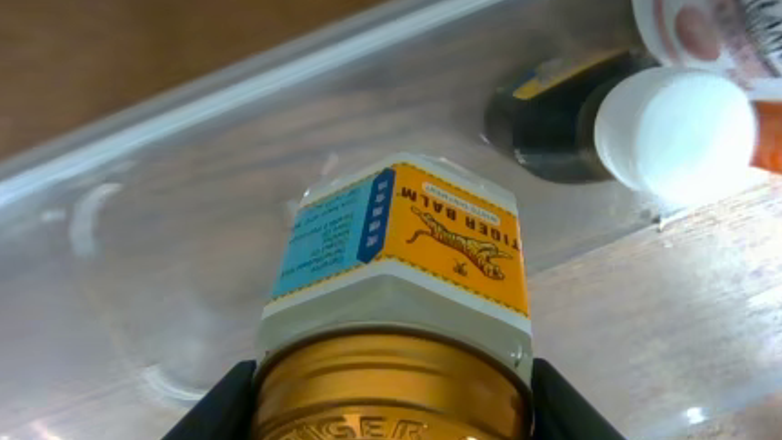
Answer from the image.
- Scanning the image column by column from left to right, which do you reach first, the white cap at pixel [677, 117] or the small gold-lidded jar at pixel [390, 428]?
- The small gold-lidded jar.
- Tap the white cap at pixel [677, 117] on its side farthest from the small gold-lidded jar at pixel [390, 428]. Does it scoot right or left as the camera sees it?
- Left.
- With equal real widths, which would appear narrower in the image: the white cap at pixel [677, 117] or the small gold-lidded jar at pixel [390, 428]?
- The white cap.
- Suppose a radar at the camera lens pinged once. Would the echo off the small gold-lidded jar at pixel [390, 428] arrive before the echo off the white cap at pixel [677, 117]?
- Yes.
